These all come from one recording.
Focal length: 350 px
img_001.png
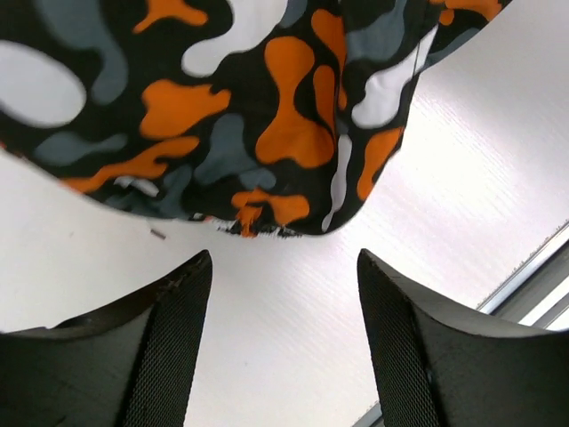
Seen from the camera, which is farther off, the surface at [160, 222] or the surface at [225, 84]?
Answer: surface at [160, 222]
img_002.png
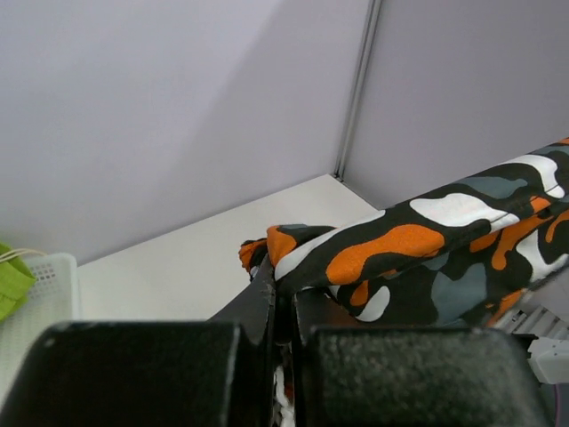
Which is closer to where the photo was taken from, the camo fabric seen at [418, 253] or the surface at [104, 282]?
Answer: camo fabric seen at [418, 253]
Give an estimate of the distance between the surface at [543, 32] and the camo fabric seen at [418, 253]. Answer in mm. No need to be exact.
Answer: 840
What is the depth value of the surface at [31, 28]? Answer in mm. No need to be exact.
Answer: 552
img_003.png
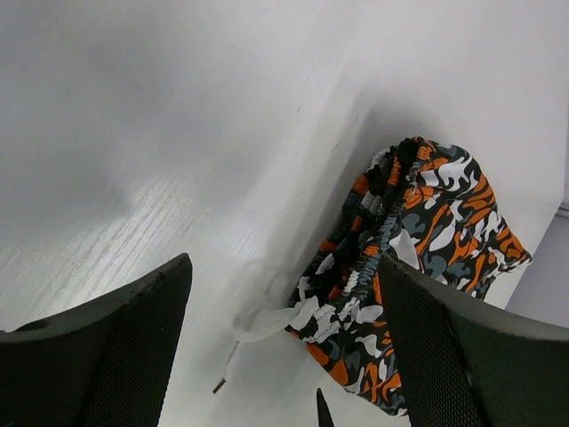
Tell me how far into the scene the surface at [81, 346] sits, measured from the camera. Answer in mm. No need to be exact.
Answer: 69
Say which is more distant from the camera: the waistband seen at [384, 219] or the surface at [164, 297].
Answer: waistband seen at [384, 219]
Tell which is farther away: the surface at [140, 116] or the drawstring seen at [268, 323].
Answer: drawstring seen at [268, 323]
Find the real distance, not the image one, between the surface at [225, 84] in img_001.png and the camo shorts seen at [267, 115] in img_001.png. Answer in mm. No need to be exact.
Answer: 29
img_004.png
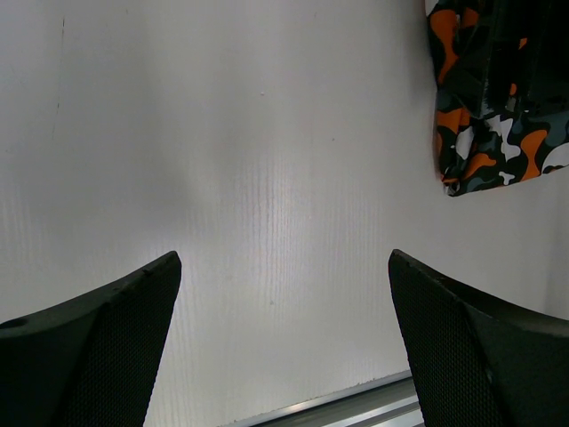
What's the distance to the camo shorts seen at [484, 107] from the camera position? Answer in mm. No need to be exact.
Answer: 263
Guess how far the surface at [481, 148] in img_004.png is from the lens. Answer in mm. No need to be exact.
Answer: 317
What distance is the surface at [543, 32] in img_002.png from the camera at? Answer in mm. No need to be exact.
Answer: 698
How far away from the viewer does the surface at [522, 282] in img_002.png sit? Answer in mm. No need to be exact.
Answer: 138
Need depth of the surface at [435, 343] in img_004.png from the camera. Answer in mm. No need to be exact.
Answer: 104
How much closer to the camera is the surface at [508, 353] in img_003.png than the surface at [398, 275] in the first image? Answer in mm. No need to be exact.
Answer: 52
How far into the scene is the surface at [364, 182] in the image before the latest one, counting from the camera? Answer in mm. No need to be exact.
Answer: 269
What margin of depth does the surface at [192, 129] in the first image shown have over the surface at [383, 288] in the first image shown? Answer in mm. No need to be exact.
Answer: 54
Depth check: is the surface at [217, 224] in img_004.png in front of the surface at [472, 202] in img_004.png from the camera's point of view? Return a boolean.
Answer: True
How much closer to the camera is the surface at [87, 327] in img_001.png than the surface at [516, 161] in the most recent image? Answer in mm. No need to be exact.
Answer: 271
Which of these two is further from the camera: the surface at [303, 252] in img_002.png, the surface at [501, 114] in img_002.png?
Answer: surface at [501, 114] in img_002.png
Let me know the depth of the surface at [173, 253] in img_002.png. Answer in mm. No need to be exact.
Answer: 904
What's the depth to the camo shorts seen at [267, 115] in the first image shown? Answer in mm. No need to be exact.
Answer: 183
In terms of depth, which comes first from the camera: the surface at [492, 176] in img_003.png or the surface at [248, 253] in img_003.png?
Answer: surface at [248, 253] in img_003.png
